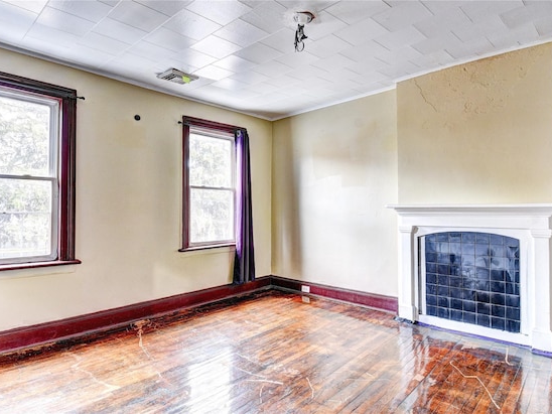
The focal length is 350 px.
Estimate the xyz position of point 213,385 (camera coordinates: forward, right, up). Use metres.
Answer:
(2.51, -0.45, -1.28)

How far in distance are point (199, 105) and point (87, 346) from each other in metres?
3.06

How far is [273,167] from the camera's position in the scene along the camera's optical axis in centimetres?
556

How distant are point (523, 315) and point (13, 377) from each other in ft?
13.8

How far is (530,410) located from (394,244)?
214cm

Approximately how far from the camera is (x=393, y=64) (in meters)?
3.45

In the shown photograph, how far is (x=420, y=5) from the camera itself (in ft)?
8.00

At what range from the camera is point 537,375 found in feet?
8.32

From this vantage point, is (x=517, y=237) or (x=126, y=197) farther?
(x=126, y=197)

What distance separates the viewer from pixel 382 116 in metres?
4.22

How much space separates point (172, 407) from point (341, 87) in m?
3.58

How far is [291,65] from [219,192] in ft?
6.87

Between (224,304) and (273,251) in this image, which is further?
(273,251)

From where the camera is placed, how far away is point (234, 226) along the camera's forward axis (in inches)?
198

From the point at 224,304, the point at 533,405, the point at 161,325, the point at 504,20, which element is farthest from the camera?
the point at 224,304

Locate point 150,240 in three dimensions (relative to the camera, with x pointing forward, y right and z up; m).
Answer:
(4.06, -1.45, -0.38)

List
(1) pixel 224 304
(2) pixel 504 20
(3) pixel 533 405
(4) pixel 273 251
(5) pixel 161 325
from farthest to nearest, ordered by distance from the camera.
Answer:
(4) pixel 273 251, (1) pixel 224 304, (5) pixel 161 325, (2) pixel 504 20, (3) pixel 533 405

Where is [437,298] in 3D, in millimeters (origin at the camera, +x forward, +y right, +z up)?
(3568, 1687, -955)

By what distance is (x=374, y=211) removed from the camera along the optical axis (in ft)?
14.1

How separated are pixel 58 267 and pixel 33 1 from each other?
2.23m

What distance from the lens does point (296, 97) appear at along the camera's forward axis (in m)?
4.46

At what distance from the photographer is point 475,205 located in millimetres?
3199
